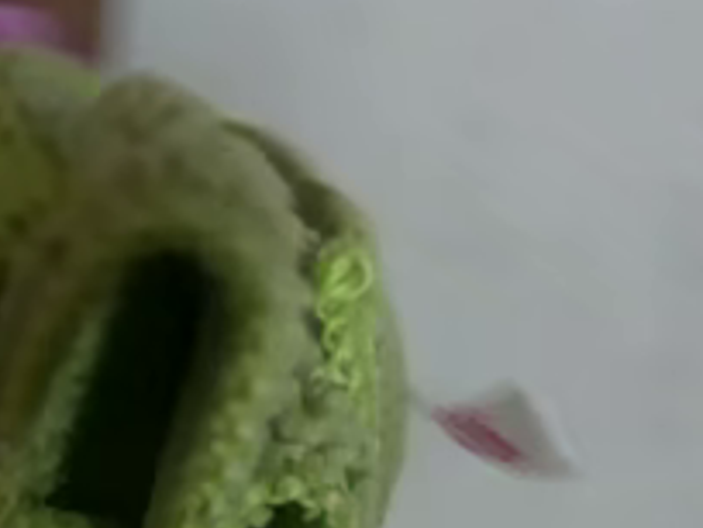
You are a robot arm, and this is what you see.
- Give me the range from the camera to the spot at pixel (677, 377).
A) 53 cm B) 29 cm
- B) 29 cm
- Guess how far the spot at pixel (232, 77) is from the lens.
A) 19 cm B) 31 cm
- B) 31 cm
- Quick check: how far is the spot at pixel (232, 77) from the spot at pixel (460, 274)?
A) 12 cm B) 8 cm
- B) 8 cm
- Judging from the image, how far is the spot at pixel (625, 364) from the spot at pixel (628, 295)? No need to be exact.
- 2 cm
